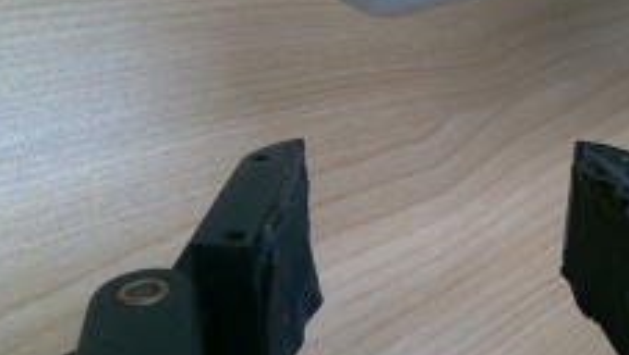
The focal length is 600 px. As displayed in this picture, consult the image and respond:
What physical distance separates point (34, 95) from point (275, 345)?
0.095m

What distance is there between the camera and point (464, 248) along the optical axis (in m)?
0.194

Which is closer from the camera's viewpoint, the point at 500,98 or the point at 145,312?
the point at 145,312

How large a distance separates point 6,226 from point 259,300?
0.277 ft

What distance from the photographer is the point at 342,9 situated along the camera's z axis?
190 millimetres

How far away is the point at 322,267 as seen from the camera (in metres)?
0.171

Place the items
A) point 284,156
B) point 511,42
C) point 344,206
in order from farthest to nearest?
point 511,42, point 344,206, point 284,156

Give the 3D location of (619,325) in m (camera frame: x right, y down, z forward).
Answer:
(0.046, 0.022, 0.085)

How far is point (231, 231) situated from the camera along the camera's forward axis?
0.081 metres

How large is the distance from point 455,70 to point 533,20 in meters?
0.050

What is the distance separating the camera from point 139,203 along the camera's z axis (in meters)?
0.152

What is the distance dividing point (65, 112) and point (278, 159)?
0.230 ft

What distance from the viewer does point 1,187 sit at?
140 mm

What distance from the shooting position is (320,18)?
0.185 metres

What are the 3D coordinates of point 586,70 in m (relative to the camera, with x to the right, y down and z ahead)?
(0.113, -0.044, 0.239)

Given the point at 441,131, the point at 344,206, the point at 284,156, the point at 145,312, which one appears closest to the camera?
the point at 145,312

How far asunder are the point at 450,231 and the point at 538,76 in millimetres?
78

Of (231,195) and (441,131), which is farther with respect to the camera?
(441,131)

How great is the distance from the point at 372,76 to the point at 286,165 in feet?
0.321

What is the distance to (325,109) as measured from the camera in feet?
0.592

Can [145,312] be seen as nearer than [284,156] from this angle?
Yes

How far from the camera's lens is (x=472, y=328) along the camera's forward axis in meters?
0.190

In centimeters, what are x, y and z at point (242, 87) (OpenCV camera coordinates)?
(-1.9, -2.5, 17.0)
